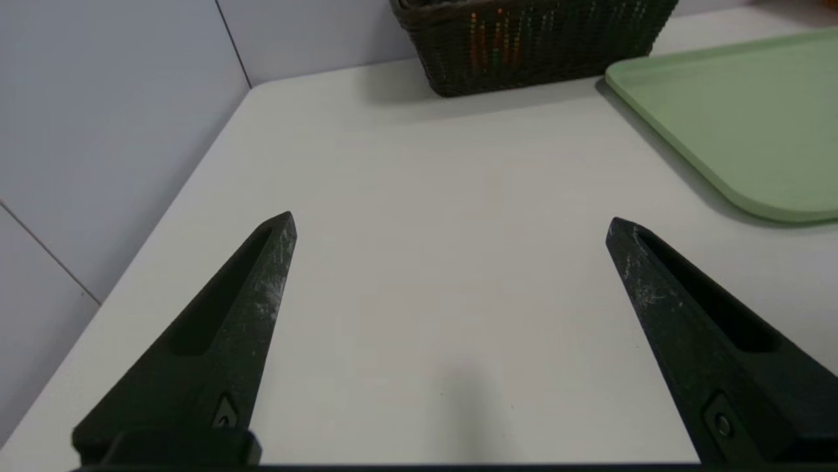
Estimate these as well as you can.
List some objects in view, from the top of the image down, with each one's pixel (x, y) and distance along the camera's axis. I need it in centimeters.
1. dark brown wicker basket: [462, 46], 40.9 cm
2. green tray: [759, 120], 33.6 cm

